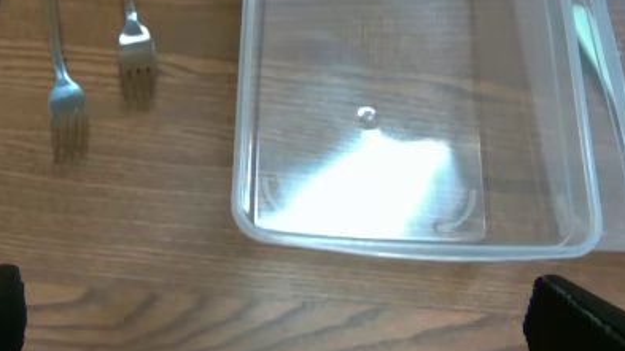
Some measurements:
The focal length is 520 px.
- Side offset from my fingertips to the metal fork at (137, 50) in metres? Round it. Format: JSON Use signs: + is right.
- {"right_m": -0.10}
- Quick sanity check: is the knife closer than 0.4 m to the end effector tips? Format: JSON
- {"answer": true}
- How far forward of the tool tip is the metal fork at (137, 50), along the tool axis in metres? Round it. Format: JSON
- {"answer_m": 0.27}
